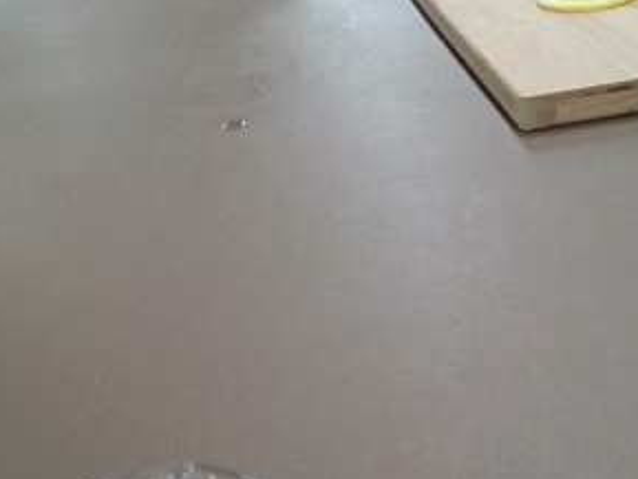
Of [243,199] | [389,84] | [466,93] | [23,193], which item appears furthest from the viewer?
[389,84]

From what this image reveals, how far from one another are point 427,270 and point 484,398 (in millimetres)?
73

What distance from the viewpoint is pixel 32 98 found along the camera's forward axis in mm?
568

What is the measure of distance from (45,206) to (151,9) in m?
0.41

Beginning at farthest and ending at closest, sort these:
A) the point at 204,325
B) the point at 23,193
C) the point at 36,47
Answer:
the point at 36,47
the point at 23,193
the point at 204,325

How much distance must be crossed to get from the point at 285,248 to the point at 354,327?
0.07 m

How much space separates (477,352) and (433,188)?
0.381ft

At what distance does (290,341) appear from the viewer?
268 mm

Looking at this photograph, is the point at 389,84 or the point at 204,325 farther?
the point at 389,84

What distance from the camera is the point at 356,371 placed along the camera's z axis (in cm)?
24.9

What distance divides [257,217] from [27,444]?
0.14 metres

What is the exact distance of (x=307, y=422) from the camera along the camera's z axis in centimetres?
23.1

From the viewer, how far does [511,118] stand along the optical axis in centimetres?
40.7

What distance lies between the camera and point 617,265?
278 millimetres

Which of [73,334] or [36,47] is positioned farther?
[36,47]

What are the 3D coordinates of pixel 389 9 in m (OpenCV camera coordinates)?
(0.051, -0.166, 0.630)

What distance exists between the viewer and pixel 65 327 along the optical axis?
0.975 feet

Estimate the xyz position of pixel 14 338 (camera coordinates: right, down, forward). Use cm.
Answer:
(-10.6, 3.5, 29.5)

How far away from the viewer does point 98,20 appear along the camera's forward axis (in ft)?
2.50

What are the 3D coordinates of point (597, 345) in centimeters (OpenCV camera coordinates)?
(7.9, 3.0, 24.2)

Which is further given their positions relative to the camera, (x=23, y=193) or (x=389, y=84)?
(x=389, y=84)

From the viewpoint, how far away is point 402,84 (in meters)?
0.47

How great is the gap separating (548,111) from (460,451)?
215 mm
